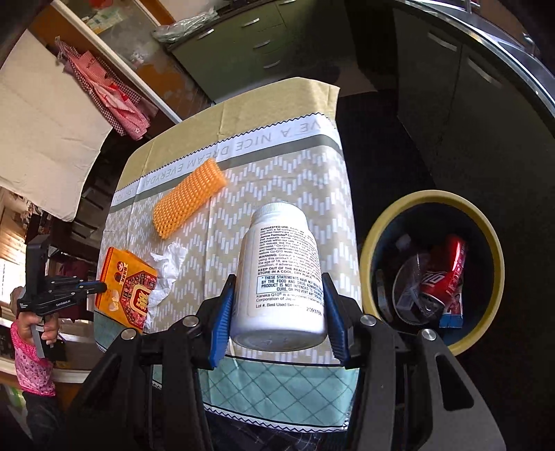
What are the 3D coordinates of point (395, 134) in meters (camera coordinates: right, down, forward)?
(0.649, -0.513, 0.949)

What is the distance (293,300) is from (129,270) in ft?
1.056

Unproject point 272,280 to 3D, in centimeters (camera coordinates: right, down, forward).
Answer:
(-0.2, 2.4, 9.6)

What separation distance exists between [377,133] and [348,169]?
1.007 feet

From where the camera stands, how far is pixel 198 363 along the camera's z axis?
62 millimetres

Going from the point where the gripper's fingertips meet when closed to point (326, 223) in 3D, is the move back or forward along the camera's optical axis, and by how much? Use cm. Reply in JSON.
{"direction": "forward", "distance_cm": 11.3}

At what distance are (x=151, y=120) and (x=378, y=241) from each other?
5.137ft

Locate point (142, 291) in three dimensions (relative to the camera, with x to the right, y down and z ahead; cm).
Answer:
(-21.7, 10.1, 28.8)

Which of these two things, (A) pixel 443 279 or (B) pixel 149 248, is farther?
(B) pixel 149 248

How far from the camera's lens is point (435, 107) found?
51.7cm

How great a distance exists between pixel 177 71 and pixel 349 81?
4.419ft

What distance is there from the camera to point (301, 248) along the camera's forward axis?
110 millimetres

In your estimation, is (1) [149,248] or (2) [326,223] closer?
(2) [326,223]

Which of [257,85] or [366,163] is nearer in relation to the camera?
[366,163]

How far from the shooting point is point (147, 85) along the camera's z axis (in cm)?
94.4

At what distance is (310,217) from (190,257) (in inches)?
7.24

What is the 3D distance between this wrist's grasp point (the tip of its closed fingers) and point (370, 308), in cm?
16.0

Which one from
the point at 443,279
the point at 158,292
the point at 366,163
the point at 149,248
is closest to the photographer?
the point at 443,279

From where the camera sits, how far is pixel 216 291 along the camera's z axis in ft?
0.868

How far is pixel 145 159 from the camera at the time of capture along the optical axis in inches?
18.88

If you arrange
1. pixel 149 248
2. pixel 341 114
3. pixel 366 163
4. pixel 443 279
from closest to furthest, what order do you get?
1. pixel 443 279
2. pixel 149 248
3. pixel 366 163
4. pixel 341 114

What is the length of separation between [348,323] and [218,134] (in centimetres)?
39.9

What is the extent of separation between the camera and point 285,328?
0.267 ft

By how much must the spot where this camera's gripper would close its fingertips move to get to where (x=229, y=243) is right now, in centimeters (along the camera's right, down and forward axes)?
(-6.3, -1.8, 15.3)

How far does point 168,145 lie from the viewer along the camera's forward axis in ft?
1.463

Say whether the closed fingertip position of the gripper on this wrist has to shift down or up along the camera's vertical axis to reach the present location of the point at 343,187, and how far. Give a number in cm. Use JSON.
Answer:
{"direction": "up", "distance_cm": 9.0}

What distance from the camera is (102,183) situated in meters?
1.860
